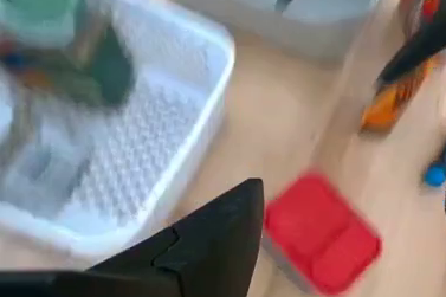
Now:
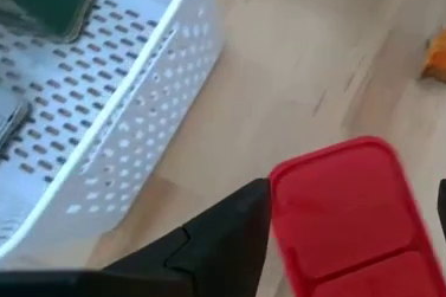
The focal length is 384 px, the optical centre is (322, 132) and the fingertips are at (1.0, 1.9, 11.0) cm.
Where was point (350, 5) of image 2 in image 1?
[311, 86]
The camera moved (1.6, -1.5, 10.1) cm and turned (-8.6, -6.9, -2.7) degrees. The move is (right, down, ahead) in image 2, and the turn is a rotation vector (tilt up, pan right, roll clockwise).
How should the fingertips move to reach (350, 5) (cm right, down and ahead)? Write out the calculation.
In image 1: (311, 86)
Lens distortion: small
With the camera's turn undone = (311, 86) rotated by (8.6, 6.9, 2.7) degrees = (361, 26)
Parallax in y = 26 − 5 = 21 px
Pixels from centre = 26 − 132 = -106 px
Depth = (focal length × move down − pixels from centre × move ahead) ÷ parallax = (384 × (-1.5) − (-106) × 10.1) ÷ 21 = (-576 − (-1070.6)) ÷ 21 = 494.6 ÷ 21 = 23.6 cm
Right of the camera = (x − centre x) × depth ÷ focal length = (350 − 322) × 23.6 ÷ 384 = 1.7 cm
Down from the camera = (y − centre y) × depth ÷ focal length = (5 − 132) × 23.6 ÷ 384 = -7.8 cm
Offset = (right, down, depth) − fingertips = (1.7, -7.8, 23.6) − (1.0, 1.9, 11.0) = (0.7, -9.7, 12.6) cm
If I closed now, would that point be between the fingertips? no
